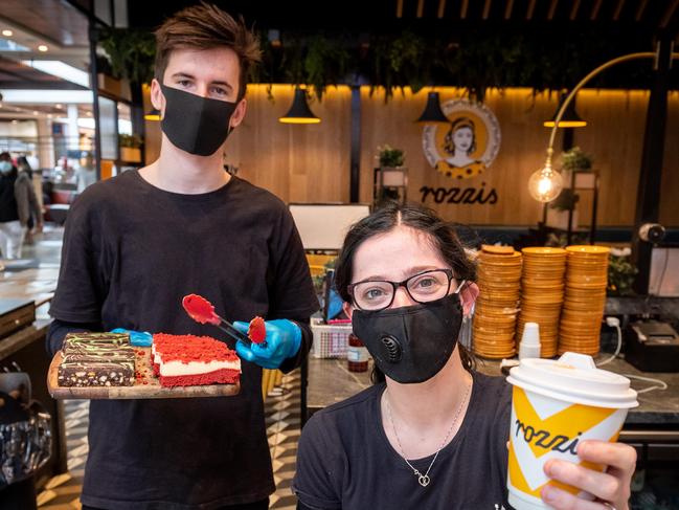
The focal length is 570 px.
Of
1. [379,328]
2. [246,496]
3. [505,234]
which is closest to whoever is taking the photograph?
[379,328]

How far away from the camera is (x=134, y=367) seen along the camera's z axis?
162cm

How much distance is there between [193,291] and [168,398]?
315mm

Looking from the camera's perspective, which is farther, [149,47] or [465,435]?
[149,47]

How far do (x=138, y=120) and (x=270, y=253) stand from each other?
7.79 m

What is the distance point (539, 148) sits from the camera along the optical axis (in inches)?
353

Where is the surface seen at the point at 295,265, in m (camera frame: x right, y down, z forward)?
(-0.14, 0.03, 1.82)

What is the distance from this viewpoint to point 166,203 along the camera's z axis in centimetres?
164

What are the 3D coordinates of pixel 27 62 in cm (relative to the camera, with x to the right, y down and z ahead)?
(-376, -232, 690)

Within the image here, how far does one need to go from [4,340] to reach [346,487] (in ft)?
8.27

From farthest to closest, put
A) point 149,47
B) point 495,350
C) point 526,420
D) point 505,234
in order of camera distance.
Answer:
point 505,234, point 149,47, point 495,350, point 526,420

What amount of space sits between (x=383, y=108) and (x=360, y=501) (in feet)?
26.6

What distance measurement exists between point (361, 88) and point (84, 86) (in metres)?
3.87

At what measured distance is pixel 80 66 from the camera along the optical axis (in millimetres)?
7449

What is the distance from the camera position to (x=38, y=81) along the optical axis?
7156 millimetres

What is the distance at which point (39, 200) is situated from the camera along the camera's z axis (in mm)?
9203

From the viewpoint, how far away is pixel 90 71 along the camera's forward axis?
7.42 meters

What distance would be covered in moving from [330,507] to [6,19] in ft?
22.7

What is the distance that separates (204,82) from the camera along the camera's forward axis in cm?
163

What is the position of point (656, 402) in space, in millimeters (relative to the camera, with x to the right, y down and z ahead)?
(1305, 607, 2355)

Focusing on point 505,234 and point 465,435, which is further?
point 505,234

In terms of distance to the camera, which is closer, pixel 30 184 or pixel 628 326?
pixel 628 326

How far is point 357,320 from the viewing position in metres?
1.27
